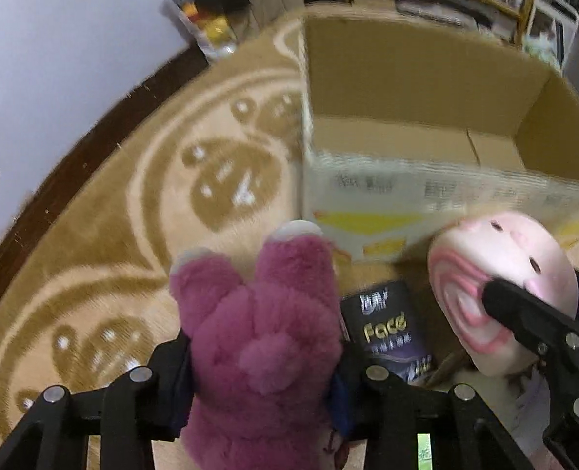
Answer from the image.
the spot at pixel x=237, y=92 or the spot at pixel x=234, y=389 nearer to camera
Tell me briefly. The spot at pixel x=234, y=389 is closer to the camera.
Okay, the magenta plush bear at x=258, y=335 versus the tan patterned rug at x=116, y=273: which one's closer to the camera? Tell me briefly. The closer one is the magenta plush bear.
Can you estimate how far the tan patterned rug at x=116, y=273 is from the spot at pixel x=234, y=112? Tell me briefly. About 20 cm.
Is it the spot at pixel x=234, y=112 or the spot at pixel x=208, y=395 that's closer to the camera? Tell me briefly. The spot at pixel x=208, y=395 is nearer.
